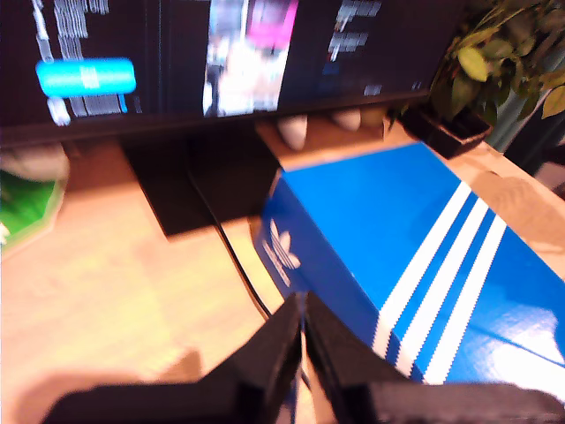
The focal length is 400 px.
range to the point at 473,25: 57.0 centimetres.
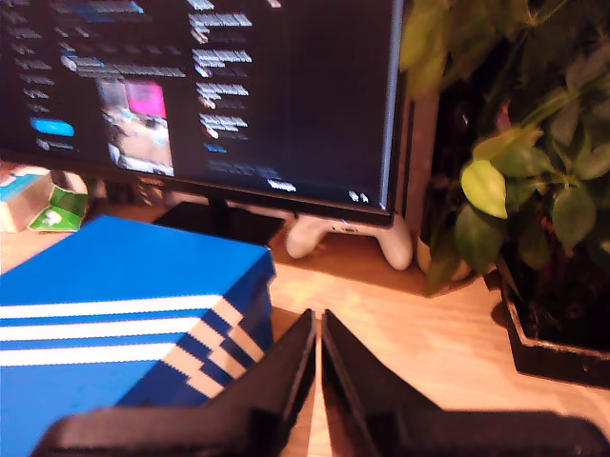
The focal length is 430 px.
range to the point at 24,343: 28.7 centimetres.
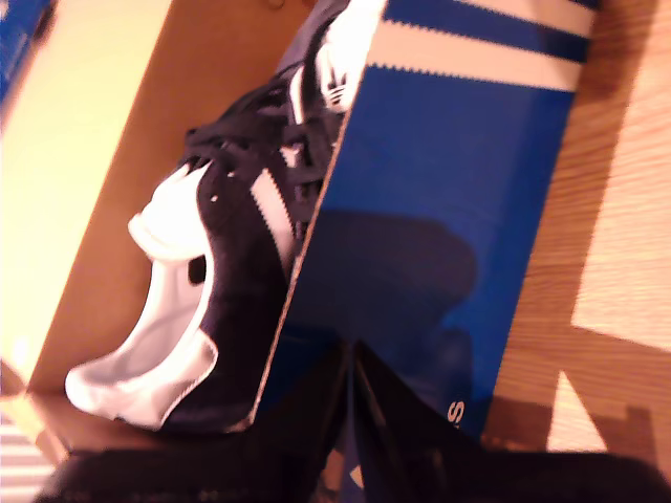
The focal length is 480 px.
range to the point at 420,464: 6.2 centimetres.
